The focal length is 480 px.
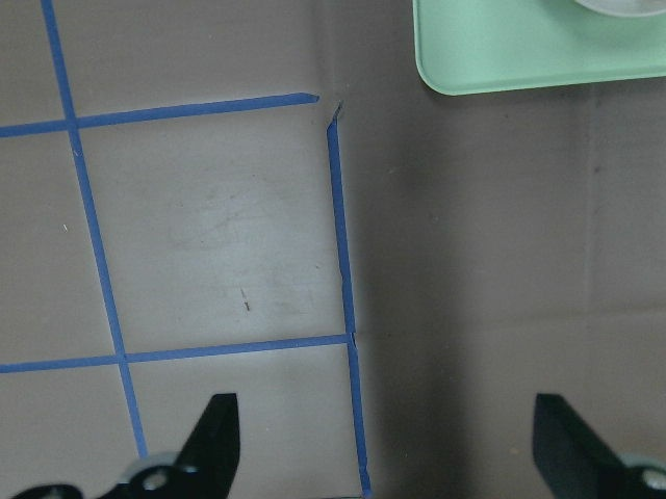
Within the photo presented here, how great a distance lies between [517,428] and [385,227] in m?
0.259

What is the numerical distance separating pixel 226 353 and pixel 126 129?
0.236m

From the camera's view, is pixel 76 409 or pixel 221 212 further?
pixel 76 409

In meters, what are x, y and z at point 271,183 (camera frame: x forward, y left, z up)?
(0.454, 0.061, 0.064)

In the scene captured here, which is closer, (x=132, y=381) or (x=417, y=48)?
(x=417, y=48)

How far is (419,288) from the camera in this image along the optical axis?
0.476 meters

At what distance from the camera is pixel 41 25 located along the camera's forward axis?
16.71 inches

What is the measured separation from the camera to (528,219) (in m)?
0.462

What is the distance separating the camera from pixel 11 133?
17.46 inches

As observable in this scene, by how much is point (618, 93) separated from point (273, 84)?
1.032 ft

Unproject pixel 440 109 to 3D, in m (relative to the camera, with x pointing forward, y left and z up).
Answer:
(0.441, -0.096, 0.130)

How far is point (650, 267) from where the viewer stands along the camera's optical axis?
0.473 meters

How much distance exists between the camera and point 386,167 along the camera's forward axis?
45.2 centimetres

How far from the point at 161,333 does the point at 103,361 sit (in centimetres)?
6.9

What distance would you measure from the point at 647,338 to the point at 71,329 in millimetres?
582

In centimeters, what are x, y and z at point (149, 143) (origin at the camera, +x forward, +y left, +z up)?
(44.6, 17.2, 10.0)

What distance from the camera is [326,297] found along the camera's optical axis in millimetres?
478

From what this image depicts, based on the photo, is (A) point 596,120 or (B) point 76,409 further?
(B) point 76,409

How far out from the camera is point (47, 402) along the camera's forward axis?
50.0cm

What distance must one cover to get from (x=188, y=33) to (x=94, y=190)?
0.170m

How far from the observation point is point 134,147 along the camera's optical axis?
0.447 m
